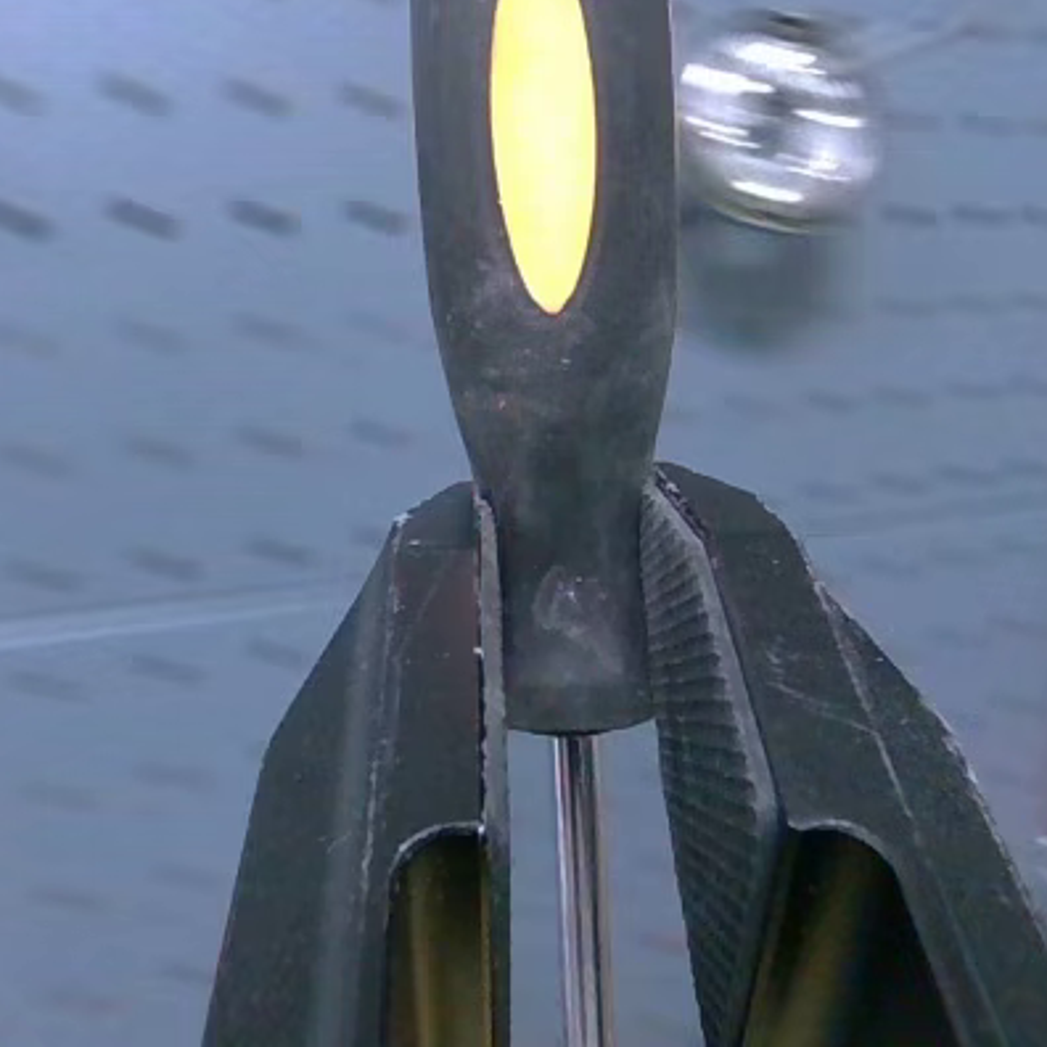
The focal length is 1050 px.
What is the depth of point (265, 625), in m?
0.256
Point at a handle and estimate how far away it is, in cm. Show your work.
Location: (543, 107)
Opposite edges: (425, 258), (674, 252)
Span in the image = sqrt((674 - 425)^2 + (258 - 252)^2) = 249 px
Actual span: about 2.2 cm
Distance = focal length * actual span / span in the image = 1050 * 2.2 / 249 = 9.3 cm
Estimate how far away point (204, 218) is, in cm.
24.0
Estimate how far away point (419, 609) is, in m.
0.077
